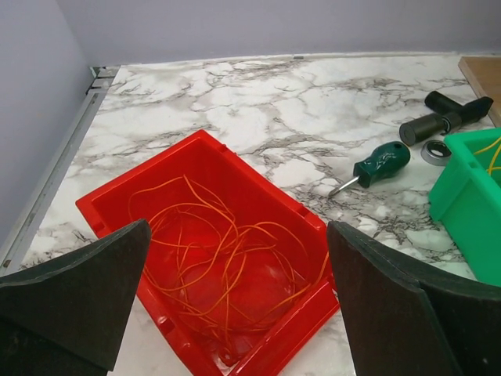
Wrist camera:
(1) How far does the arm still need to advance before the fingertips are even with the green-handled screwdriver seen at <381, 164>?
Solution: Approx. 139 millimetres.
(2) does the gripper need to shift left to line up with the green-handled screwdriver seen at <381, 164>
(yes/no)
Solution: no
